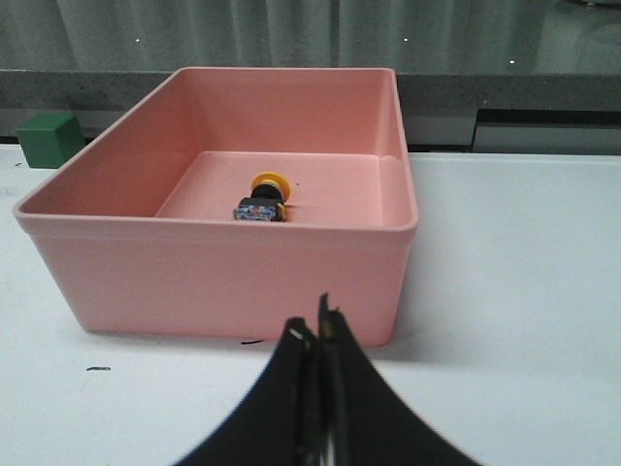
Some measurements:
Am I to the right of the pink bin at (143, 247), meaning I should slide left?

Yes

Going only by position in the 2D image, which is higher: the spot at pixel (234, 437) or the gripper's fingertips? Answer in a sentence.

In the 2D image, the gripper's fingertips appear higher than the spot at pixel (234, 437).

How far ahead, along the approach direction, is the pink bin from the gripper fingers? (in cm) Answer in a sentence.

The forward distance from the fingertips along the approach axis to the pink bin is 15.9 centimetres.

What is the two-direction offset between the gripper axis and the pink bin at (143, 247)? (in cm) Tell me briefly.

Go 10.0 centimetres to the left and 4.2 centimetres down.

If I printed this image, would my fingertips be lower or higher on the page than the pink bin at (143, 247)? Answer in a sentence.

In the image, the fingertips appear lower than the pink bin at (143, 247).

